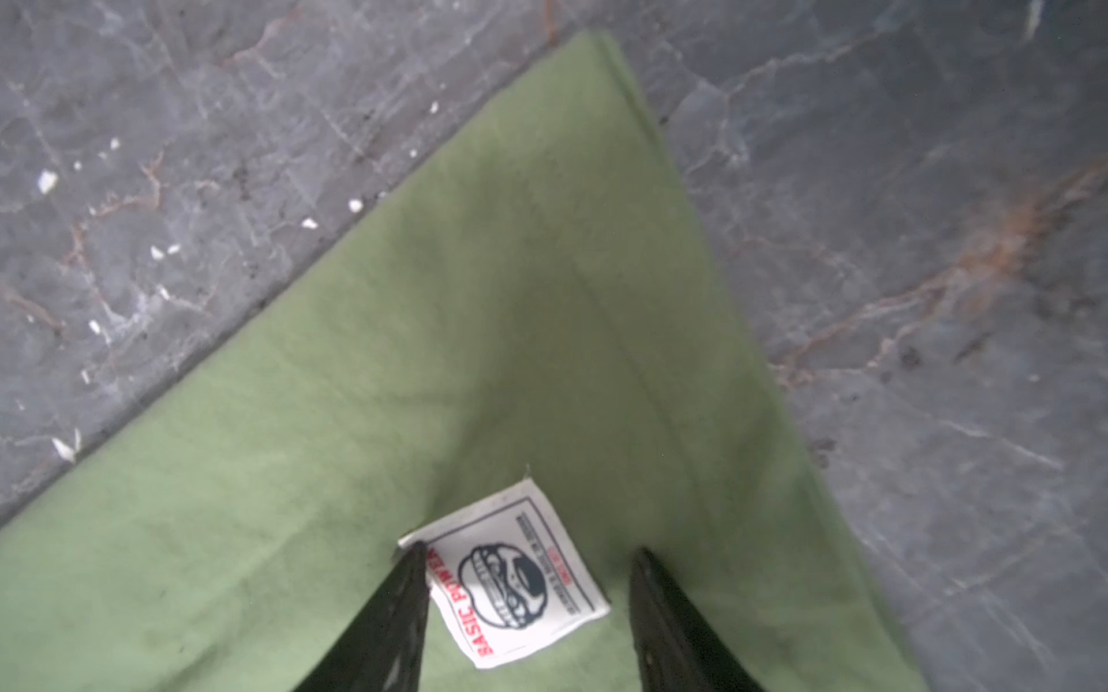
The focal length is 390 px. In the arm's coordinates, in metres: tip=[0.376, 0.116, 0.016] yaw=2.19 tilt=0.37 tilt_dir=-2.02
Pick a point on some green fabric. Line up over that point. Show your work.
Green fabric: at (509, 330)
Going straight down, the gripper lands at: (531, 550)
Offset right in the picture: about -0.006 m
Offset up in the picture: about 0.054 m
Picture right, in the arm's axes = (cos(yaw), sin(yaw)) = (cos(2.19), sin(2.19)) = (-0.580, 0.814)
Picture up, in the arm's axes = (-sin(yaw), cos(yaw)) = (-0.814, -0.580)
Move = offset right * picture right + offset up * picture up = -0.006 * (-0.580, 0.814) + 0.054 * (-0.814, -0.580) = (-0.040, -0.036) m
Target = tip + move = (0.376, 0.116) + (-0.040, -0.036) = (0.336, 0.080) m
Length of the move = sqrt((-0.040)^2 + (-0.036)^2) = 0.054 m
Already lined up (within 0.02 m)? 0.054 >= 0.02, so no
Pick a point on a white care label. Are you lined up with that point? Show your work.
White care label: at (513, 587)
Going straight down, the gripper lands at: (531, 550)
Offset right in the picture: about -0.005 m
Offset up in the picture: about -0.010 m
Picture right, in the arm's axes = (cos(yaw), sin(yaw)) = (cos(2.19), sin(2.19)) = (-0.580, 0.814)
Picture up, in the arm's axes = (-sin(yaw), cos(yaw)) = (-0.814, -0.580)
Move = offset right * picture right + offset up * picture up = -0.005 * (-0.580, 0.814) + (-0.010) * (-0.814, -0.580) = (0.011, 0.002) m
Target = tip + move = (0.376, 0.116) + (0.011, 0.002) = (0.387, 0.118) m
Length of the move = sqrt(0.011^2 + 0.002^2) = 0.011 m
Lined up (within 0.02 m)? 0.011 < 0.02, so yes
